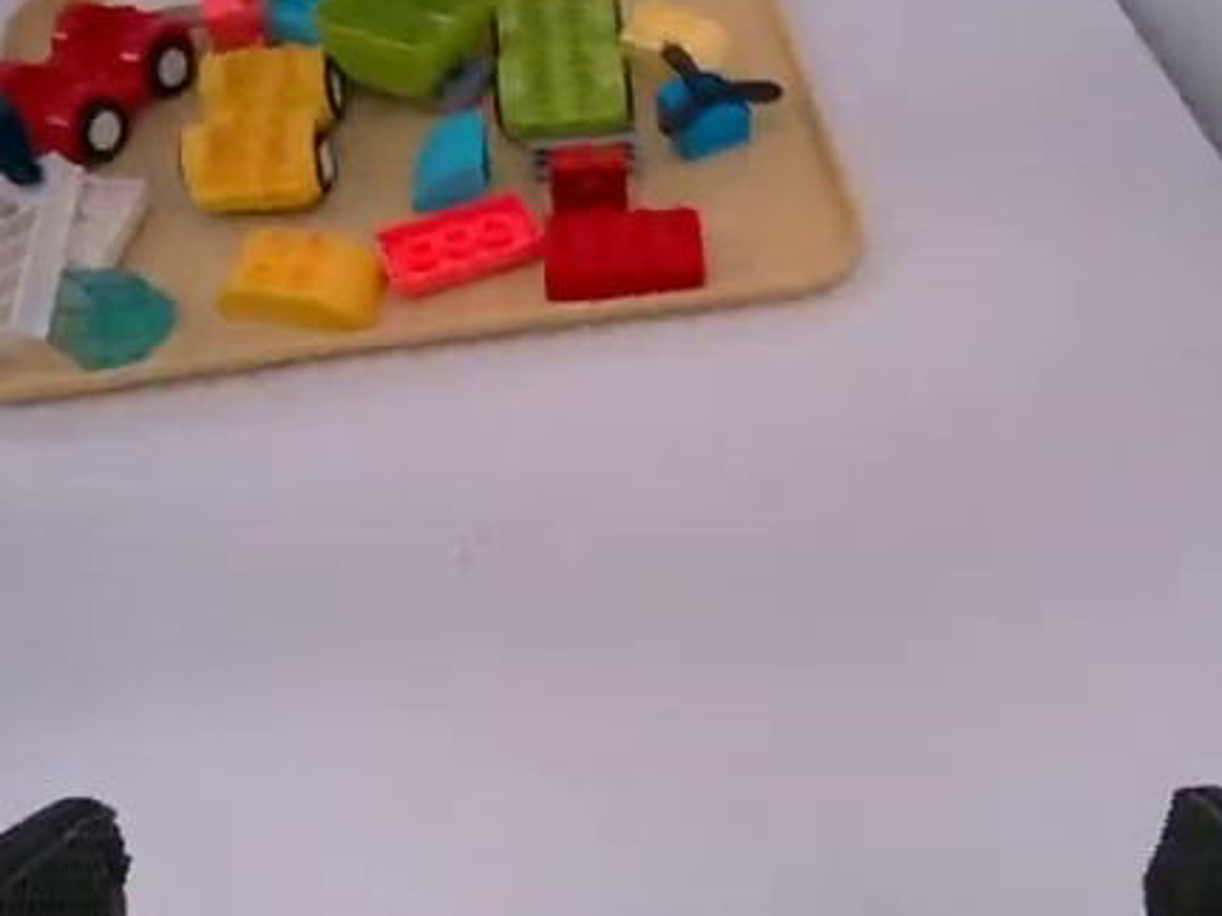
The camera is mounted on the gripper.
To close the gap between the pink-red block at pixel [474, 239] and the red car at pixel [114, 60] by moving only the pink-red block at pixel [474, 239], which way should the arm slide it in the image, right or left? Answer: Left
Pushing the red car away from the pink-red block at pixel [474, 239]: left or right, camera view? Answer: Left
